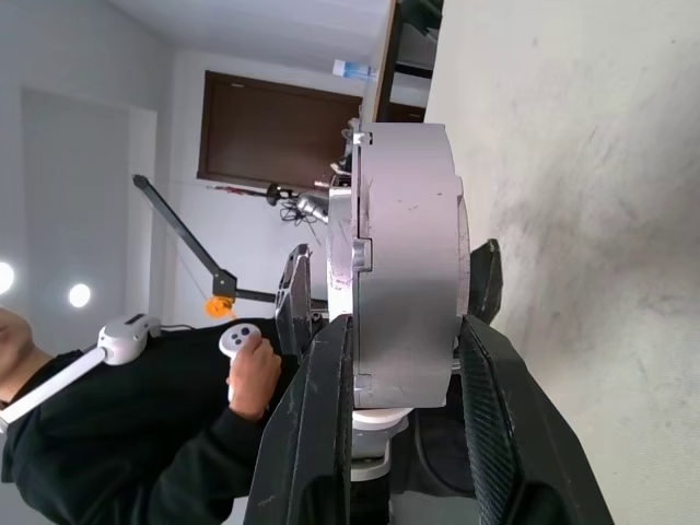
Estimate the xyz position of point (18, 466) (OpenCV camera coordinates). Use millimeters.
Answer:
(-482, 302, 633)

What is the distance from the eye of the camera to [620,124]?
8.07 inches

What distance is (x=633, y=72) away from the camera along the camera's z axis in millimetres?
201

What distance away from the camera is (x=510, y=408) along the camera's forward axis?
72 mm

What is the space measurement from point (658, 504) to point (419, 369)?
4.95 inches

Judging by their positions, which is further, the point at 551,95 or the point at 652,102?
the point at 551,95

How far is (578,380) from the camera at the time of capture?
20.8cm

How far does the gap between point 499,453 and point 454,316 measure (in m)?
0.034

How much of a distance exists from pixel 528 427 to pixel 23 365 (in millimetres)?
874

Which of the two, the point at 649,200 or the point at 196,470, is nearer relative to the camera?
the point at 649,200

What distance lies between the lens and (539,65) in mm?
297

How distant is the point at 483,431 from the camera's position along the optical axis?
76 millimetres

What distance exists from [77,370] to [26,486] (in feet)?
0.552

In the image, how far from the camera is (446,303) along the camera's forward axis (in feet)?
0.317

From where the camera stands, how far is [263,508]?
0.060 m

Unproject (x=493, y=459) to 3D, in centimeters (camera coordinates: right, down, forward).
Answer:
(2.4, 3.3, 7.1)

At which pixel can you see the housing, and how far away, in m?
[405, 264], 0.094 m

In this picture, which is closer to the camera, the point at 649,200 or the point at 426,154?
the point at 426,154
